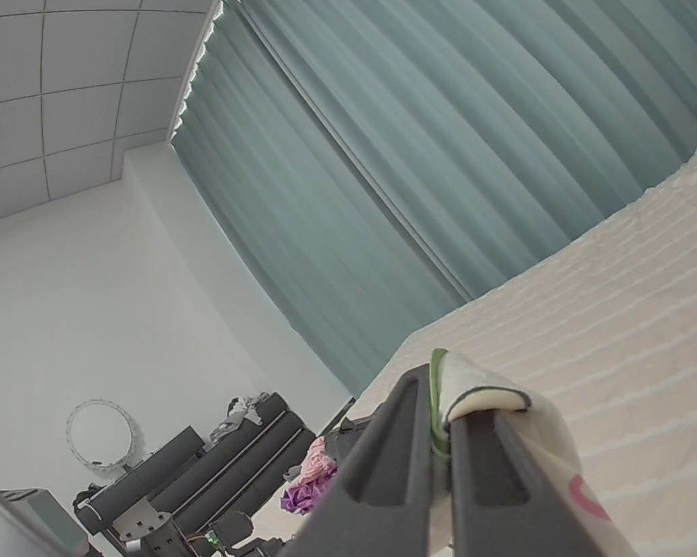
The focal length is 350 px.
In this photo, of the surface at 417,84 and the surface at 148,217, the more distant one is the surface at 148,217.
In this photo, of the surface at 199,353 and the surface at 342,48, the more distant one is the surface at 199,353.
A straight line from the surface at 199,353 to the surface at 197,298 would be 0.4 metres long.
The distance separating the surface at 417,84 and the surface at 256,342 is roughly 2.2 metres.
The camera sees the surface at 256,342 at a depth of 2.8 metres.
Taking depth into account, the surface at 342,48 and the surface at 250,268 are 2.0 metres apart.
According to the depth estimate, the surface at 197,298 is 2.9 metres from the camera.
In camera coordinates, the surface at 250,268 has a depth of 3.0 metres.
